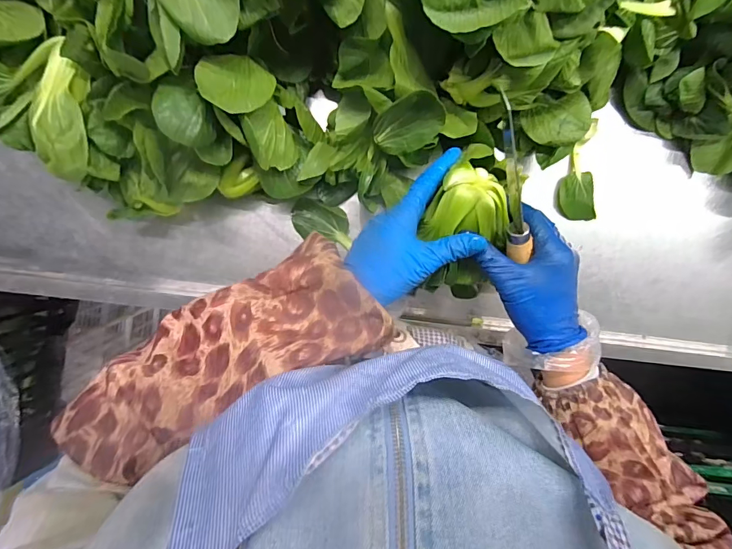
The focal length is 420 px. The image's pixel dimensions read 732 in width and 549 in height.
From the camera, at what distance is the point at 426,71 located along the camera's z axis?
38.6cm

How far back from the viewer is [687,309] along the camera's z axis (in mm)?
478

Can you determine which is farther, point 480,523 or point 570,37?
point 570,37

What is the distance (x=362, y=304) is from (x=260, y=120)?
209 mm

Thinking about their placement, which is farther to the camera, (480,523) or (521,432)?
(521,432)

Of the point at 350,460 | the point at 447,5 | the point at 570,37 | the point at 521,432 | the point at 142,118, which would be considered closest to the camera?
the point at 350,460

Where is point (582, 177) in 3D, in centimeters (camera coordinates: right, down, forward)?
(24.8, -11.0, 45.1)

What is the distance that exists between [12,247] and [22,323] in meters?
0.244

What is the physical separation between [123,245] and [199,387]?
0.879ft

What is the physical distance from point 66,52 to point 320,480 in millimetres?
390

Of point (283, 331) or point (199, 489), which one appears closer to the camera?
point (199, 489)

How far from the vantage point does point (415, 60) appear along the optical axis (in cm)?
37.4

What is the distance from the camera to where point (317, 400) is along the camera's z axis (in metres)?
0.222

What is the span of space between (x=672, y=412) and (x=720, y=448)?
0.146 metres

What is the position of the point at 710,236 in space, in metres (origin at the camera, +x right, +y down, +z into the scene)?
(0.419, -0.046, 0.463)

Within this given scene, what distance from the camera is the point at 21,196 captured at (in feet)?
1.578

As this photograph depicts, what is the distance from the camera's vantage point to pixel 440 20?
29.6 centimetres

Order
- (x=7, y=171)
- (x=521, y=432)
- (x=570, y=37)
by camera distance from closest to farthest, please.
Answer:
(x=521, y=432) < (x=570, y=37) < (x=7, y=171)

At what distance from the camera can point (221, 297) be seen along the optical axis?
0.315 m

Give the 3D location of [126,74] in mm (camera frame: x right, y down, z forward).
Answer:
(-194, -165, 368)

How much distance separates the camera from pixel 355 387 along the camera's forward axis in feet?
0.774

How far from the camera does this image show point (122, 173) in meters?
0.426

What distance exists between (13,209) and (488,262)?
0.497 m
